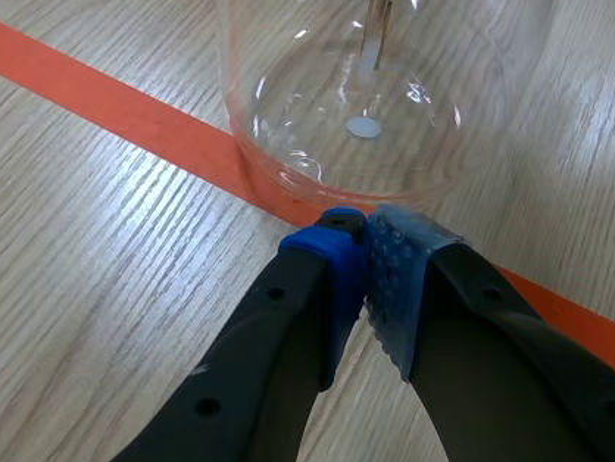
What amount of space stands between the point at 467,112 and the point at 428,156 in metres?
0.03

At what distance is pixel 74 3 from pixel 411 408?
0.20 m

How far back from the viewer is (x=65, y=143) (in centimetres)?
19.8

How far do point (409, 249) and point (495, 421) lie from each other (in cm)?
3.9

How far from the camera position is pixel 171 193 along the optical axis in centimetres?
19.1

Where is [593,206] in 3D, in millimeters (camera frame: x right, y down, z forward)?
(98, -8, 195)

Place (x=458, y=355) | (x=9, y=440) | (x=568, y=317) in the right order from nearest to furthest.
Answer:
(x=458, y=355), (x=9, y=440), (x=568, y=317)

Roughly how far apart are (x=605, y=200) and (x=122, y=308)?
0.534 feet

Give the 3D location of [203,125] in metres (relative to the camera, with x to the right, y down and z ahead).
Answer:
(-0.036, -0.037, 0.204)

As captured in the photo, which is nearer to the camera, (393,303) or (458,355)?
(458,355)

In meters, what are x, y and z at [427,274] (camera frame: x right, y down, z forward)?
(0.025, 0.009, 0.118)

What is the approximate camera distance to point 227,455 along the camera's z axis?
7.2 centimetres

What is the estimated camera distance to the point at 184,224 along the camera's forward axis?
0.19m

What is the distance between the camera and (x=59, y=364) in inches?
6.50

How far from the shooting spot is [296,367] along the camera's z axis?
0.335 feet

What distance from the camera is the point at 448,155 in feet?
0.66

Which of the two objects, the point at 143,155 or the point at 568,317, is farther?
the point at 143,155

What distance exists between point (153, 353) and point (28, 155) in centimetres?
8.4

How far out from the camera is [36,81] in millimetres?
210

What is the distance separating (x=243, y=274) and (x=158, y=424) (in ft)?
0.34

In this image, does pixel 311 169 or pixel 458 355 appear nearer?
pixel 458 355

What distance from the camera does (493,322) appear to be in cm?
9.6

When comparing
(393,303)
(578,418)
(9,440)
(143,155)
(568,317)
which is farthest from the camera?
(143,155)
